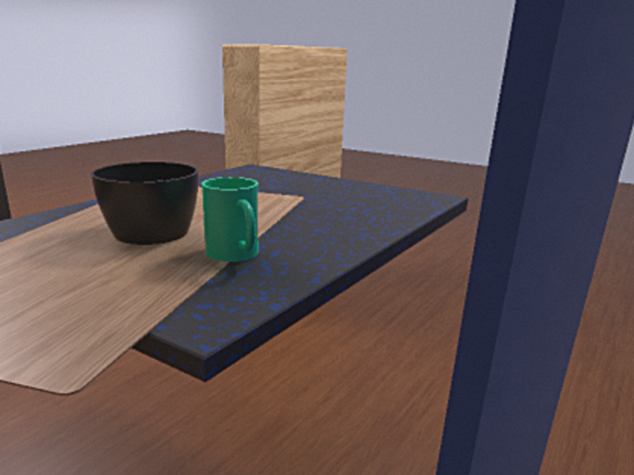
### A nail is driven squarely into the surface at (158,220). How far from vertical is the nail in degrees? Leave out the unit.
75

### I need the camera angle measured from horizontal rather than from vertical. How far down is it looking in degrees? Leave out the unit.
18

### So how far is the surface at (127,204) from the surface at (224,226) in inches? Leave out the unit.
5.4

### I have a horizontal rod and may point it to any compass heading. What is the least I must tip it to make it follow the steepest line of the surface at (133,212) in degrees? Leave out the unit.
79

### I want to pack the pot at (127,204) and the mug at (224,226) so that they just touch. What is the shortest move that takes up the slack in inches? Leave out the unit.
1.5

